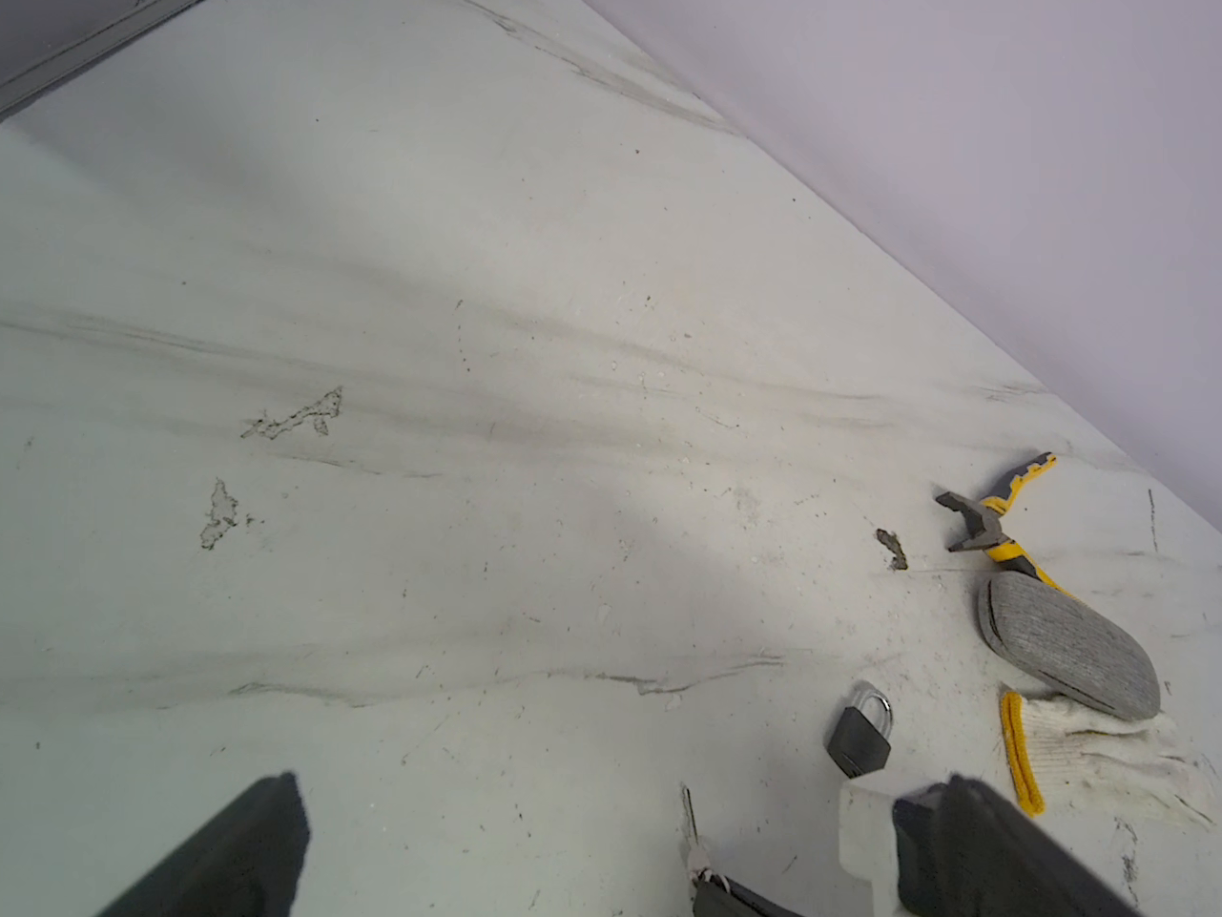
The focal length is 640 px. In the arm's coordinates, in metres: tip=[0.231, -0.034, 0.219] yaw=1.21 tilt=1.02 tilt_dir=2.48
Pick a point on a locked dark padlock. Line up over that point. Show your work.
Locked dark padlock: pixel (857, 740)
Going straight down, the gripper lands at: (392, 823)
Error right in the picture: about 0.242 m
Error up in the picture: about 0.037 m
Picture right, in the arm's axes = (cos(yaw), sin(yaw)) = (cos(1.21), sin(1.21)) = (0.353, 0.936)
Picture up, in the arm's axes = (-sin(yaw), cos(yaw)) = (-0.936, 0.353)
Move = error right * picture right + error up * picture up = 0.242 * (0.353, 0.936) + 0.037 * (-0.936, 0.353) = (0.051, 0.240) m
New position = tip + move = (0.231, -0.034) + (0.051, 0.240) = (0.282, 0.206) m
Distance to move = sqrt(0.051^2 + 0.240^2) = 0.245 m
Lined up before moving (within 0.02 m)? 0.245 >= 0.02, so no
